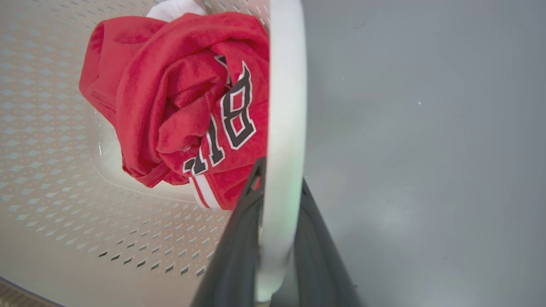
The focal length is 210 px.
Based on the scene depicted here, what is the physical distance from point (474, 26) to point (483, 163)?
0.575 ft

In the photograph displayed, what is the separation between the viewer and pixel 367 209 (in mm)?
320

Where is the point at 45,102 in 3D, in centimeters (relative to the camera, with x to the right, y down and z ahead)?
(-26.7, -5.9, 23.7)

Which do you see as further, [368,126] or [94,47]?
[368,126]

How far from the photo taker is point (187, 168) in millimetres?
184

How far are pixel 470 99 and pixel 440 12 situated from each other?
11.5cm

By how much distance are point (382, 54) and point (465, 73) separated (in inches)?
4.11

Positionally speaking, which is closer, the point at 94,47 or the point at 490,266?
the point at 94,47

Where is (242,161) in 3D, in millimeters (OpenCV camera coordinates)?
(-24, 8, 174)

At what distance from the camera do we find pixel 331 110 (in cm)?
29.8

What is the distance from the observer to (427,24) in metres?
0.251

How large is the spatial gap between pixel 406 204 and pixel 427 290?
0.158 meters

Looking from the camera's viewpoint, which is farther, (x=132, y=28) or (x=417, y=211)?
(x=417, y=211)

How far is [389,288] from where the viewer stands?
1.117 feet

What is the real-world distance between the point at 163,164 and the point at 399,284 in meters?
0.396

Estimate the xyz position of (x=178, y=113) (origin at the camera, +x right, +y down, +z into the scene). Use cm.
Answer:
(-7.2, -3.0, 16.3)

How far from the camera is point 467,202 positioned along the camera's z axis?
0.287m

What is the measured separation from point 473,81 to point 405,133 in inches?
3.97

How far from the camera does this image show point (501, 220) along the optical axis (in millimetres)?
281

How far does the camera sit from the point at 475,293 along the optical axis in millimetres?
313

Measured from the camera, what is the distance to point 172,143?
0.554ft
